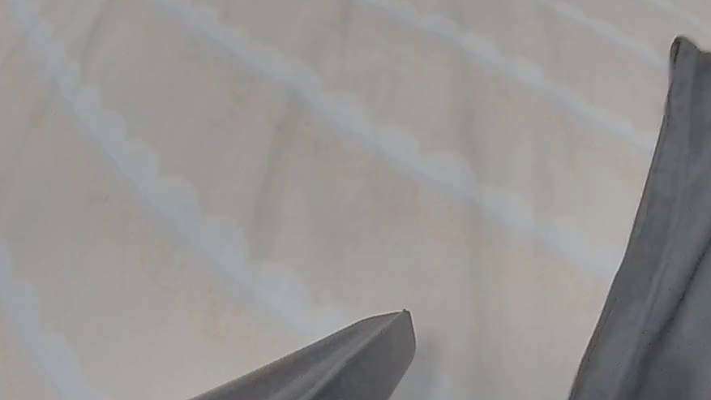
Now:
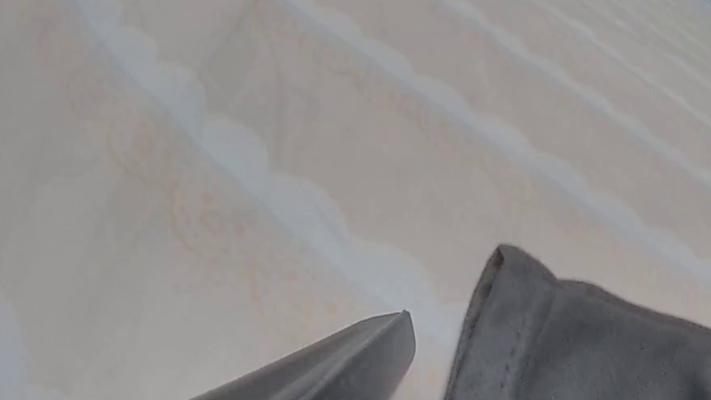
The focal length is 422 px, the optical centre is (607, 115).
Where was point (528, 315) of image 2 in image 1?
[691, 57]
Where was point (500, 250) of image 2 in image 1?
[675, 39]
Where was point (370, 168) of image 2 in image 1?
[616, 15]
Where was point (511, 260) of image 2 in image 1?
[680, 41]
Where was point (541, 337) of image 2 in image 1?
[697, 64]
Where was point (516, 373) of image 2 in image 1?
[691, 73]
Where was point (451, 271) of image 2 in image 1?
[658, 47]
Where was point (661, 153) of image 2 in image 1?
out of view
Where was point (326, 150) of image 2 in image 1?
[598, 9]
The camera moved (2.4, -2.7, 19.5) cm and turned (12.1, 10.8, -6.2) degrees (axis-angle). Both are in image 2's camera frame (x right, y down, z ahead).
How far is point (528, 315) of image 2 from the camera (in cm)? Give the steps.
Same point in image 1: (691, 57)
Lens distortion: too large to triangulate
Estimated depth: about 10.2 cm
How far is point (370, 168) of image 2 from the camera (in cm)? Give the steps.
Same point in image 1: (616, 15)
Lens distortion: too large to triangulate
Estimated depth: about 11.6 cm
